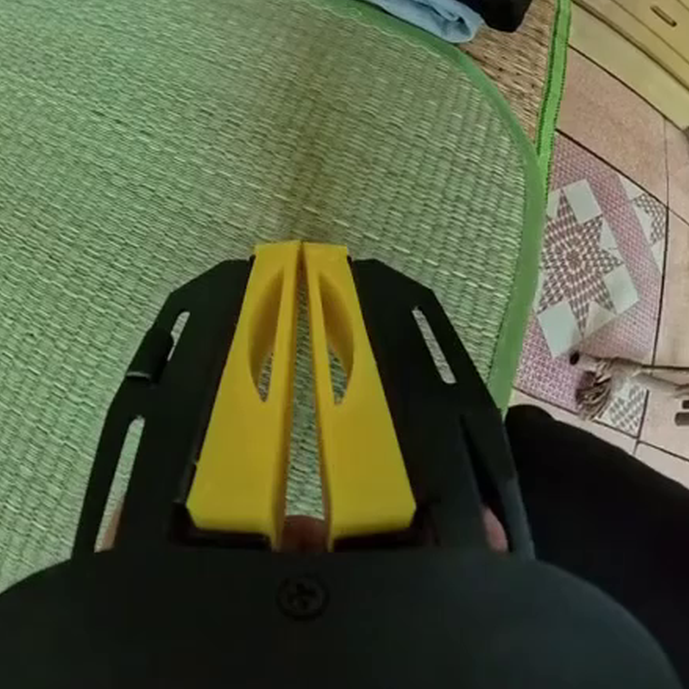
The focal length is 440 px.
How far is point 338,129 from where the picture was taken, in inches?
5.8
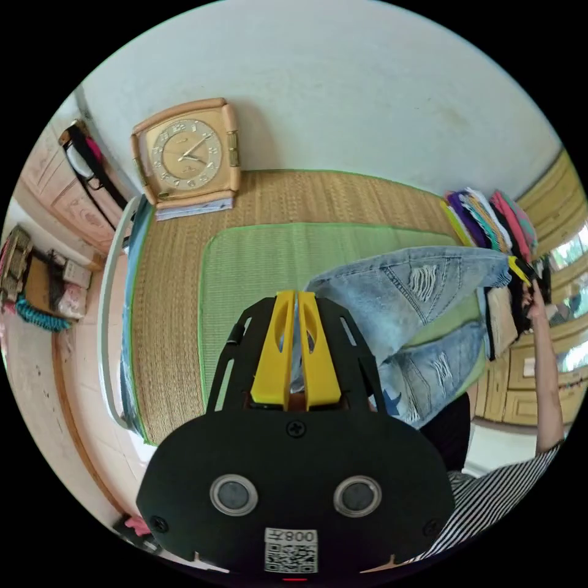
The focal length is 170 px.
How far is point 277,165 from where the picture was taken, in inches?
23.1
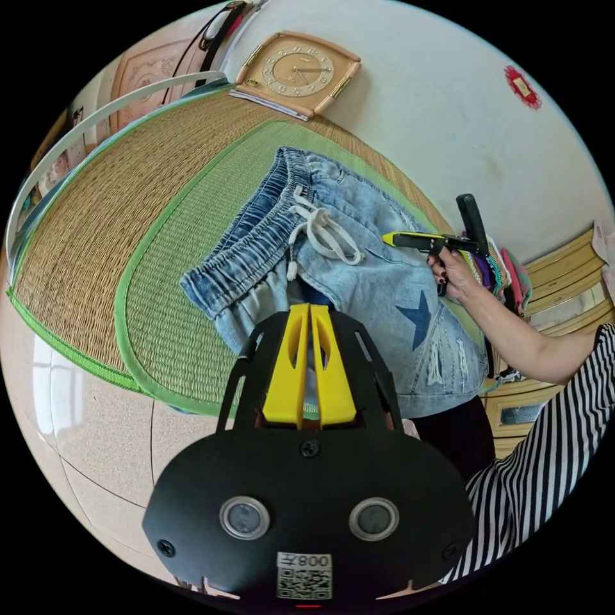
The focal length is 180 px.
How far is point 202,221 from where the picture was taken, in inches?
7.5
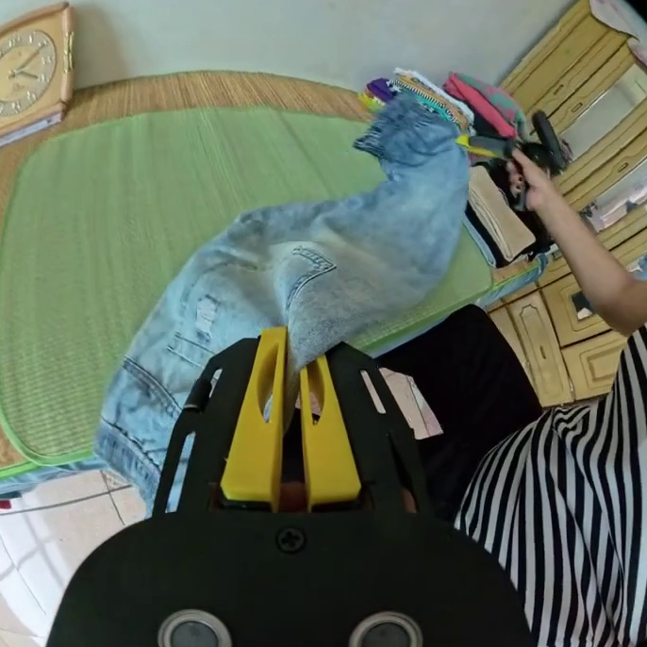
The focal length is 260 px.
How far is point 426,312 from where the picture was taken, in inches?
21.9
